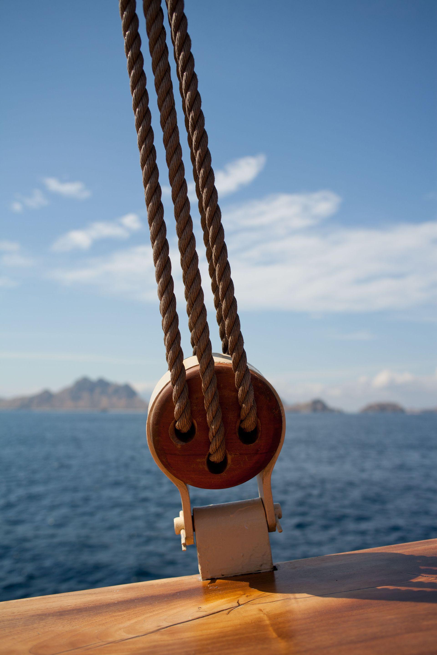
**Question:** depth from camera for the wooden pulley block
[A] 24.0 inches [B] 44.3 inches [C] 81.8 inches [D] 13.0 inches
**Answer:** A

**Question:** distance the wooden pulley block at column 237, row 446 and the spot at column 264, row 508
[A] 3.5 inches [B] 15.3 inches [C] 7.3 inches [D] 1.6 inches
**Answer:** A

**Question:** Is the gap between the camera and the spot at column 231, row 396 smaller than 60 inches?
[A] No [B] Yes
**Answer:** B

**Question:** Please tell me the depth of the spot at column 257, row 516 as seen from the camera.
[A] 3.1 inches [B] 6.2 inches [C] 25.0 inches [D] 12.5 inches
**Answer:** C

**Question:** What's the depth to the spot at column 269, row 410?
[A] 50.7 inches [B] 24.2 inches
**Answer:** B

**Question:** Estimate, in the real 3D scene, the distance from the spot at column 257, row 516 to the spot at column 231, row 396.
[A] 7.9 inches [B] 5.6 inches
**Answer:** B

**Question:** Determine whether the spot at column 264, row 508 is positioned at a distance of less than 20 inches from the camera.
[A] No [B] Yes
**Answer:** A

